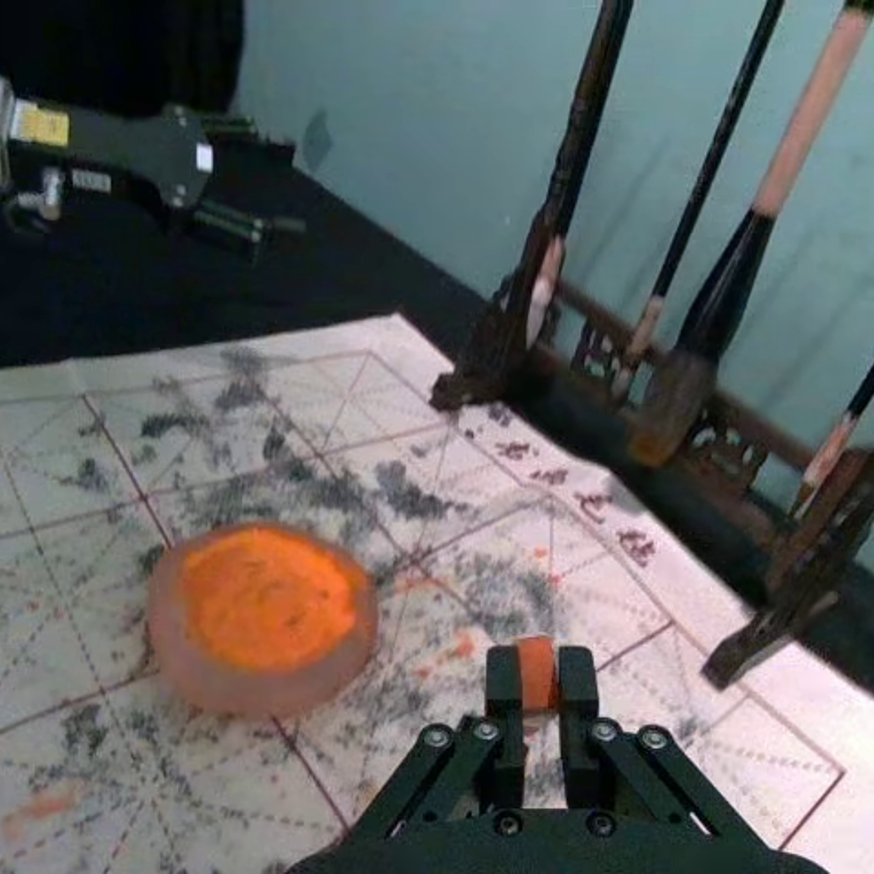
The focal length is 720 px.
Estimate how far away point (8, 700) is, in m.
0.261
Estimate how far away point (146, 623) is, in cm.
30.2
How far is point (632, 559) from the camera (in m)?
0.400
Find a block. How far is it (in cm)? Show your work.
Position in the image: (538, 676)
Edges: (534, 636), (542, 712)
Span in the image = sqrt((542 - 534)^2 + (712 - 636)^2) = 76 px
Real span: about 1.6 cm
Depth = focal length * real span / span in the image = 720 * 1.6 / 76 = 15.2 cm
